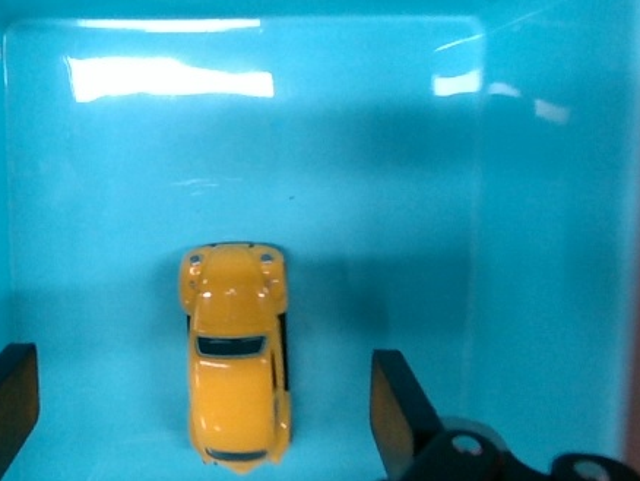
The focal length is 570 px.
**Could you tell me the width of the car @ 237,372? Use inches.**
1.7

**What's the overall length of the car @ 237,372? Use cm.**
10.1

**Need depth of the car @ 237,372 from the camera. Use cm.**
23.8

